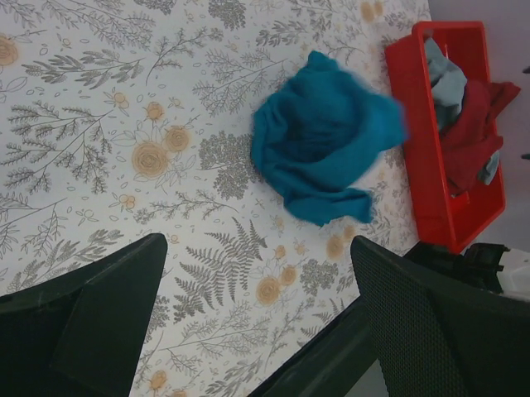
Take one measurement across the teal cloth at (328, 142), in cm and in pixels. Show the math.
Actual size ≈ 18.6 cm
Edge pixels: (285, 206), (366, 87)
Apparent size = √((366 - 285)² + (206 - 87)²) = 144 px
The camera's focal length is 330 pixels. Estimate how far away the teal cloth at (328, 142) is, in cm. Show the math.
Distance = focal length × actual size / apparent size = 330 × 18.6 / 144 = 42.6 cm
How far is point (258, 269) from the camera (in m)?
0.447
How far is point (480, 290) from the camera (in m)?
0.082
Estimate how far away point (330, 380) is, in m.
0.530
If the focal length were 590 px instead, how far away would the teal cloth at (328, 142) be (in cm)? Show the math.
Distance = focal length × actual size / apparent size = 590 × 18.6 / 144 = 76.2 cm
